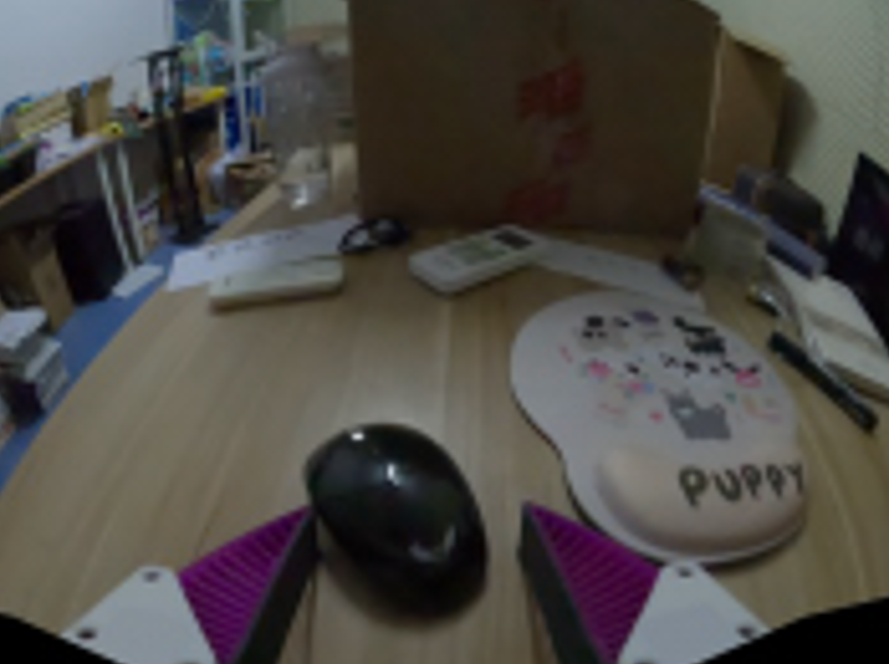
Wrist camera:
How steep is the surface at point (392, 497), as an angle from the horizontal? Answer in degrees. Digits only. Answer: 19
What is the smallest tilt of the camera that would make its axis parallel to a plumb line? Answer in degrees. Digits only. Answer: 54
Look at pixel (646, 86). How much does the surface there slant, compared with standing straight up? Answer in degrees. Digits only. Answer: 1
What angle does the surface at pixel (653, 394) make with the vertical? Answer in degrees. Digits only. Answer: 90
